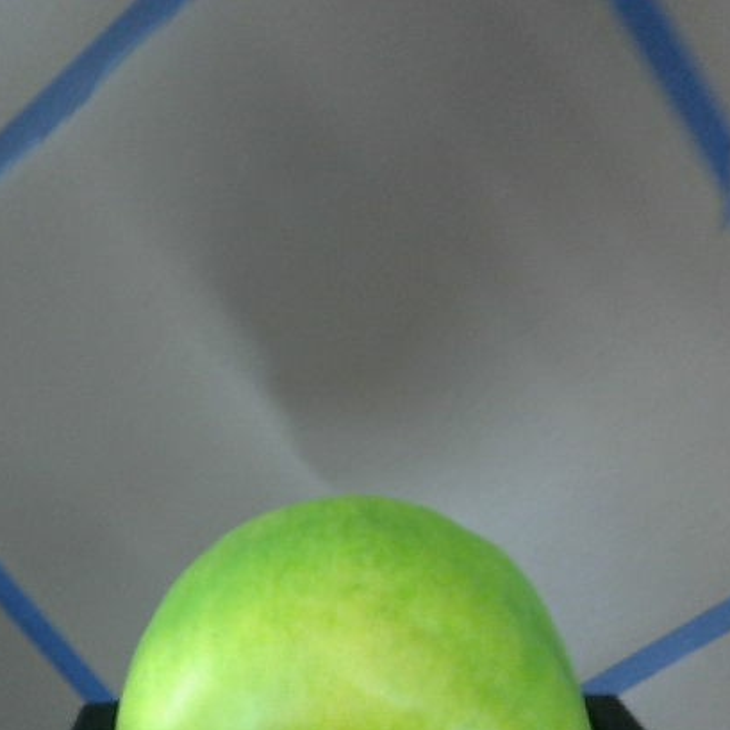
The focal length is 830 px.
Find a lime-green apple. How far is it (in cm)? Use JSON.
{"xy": [354, 686], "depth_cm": 12.1}
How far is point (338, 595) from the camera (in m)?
0.128
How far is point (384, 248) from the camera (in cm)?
23.1
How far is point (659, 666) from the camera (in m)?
0.258
